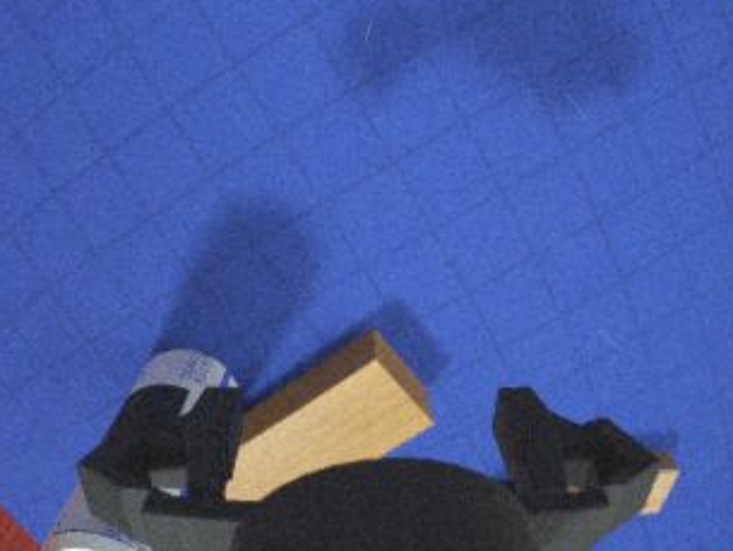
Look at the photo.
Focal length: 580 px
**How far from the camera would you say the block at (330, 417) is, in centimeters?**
25.7 centimeters

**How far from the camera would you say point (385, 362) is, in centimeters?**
25.6 centimeters

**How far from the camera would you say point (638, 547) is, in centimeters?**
34.7 centimeters

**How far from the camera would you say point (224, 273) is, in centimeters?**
26.3 centimeters

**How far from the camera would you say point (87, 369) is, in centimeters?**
28.1 centimeters

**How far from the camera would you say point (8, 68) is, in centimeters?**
22.2 centimeters

